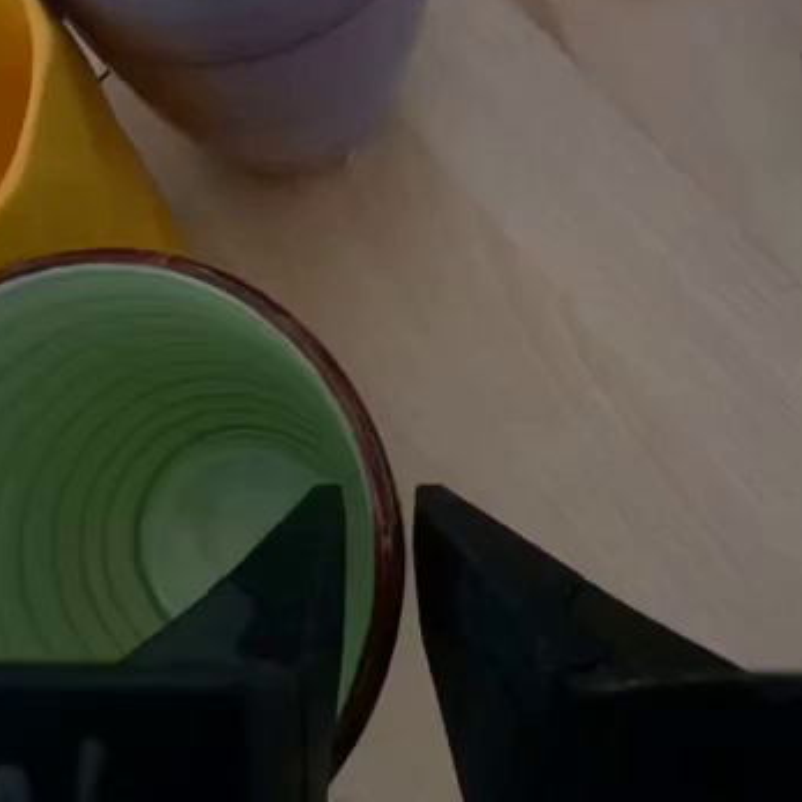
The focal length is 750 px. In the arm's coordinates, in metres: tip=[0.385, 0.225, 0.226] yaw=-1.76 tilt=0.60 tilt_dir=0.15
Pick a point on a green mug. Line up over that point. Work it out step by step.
Green mug: pixel (95, 424)
Where the gripper would land: (393, 523)
Offset right in the image ≈ -0.061 m
Offset up in the image ≈ 0.021 m
Image right, in the arm's axes = (cos(yaw), sin(yaw)) = (cos(-1.76), sin(-1.76)) = (-0.188, -0.982)
Image up, in the arm's axes = (-sin(yaw), cos(yaw)) = (0.982, -0.188)
Move = offset right × image right + offset up × image up = -0.061 × (-0.188, -0.982) + 0.021 × (0.982, -0.188) = (0.032, 0.056) m
Goal = tip + move = (0.385, 0.225) + (0.032, 0.056) = (0.417, 0.281) m
Length of the move = √(0.032² + 0.056²) = 0.064 m
Lined up before the move (within 0.02 m)? 0.064 ≥ 0.02, so no
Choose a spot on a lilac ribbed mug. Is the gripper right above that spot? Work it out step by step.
Lilac ribbed mug: pixel (260, 52)
Where the gripper would land: (393, 523)
Offset right in the image ≈ -0.024 m
Offset up in the image ≈ 0.088 m
Image right, in the arm's axes = (cos(yaw), sin(yaw)) = (cos(-1.76), sin(-1.76)) = (-0.188, -0.982)
Image up, in the arm's axes = (-sin(yaw), cos(yaw)) = (0.982, -0.188)
Move = offset right × image right + offset up × image up = -0.024 × (-0.188, -0.982) + 0.088 × (0.982, -0.188) = (0.091, 0.007) m
Goal = tip + move = (0.385, 0.225) + (0.091, 0.007) = (0.476, 0.232) m
Length of the move = √(0.091² + 0.007²) = 0.091 m
Lined up (within 0.02 m)? 0.091 ≥ 0.02, so no
